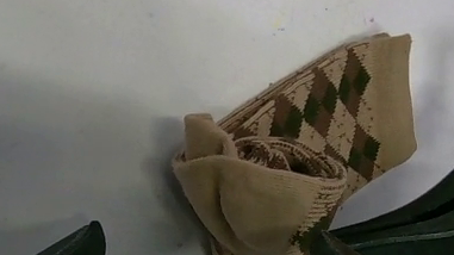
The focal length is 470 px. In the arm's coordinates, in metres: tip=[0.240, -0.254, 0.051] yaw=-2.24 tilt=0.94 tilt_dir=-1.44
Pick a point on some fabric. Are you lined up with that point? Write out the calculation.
Fabric: pixel (267, 174)
Spot straight below the gripper: (134, 208)
Error right in the image ≈ 0.019 m
Error up in the image ≈ 0.020 m
Image right, in the arm's axes = (cos(yaw), sin(yaw)) = (cos(-2.24), sin(-2.24)) = (-0.620, -0.784)
Image up, in the arm's axes = (-sin(yaw), cos(yaw)) = (0.784, -0.620)
Move = error right * image right + error up * image up = 0.019 * (-0.620, -0.784) + 0.020 * (0.784, -0.620) = (0.004, -0.027) m
Goal = tip + move = (0.240, -0.254) + (0.004, -0.027) = (0.244, -0.281) m
Distance to move = sqrt(0.004^2 + (-0.027)^2) = 0.027 m
Lined up (within 0.02 m)? 0.027 >= 0.02, so no
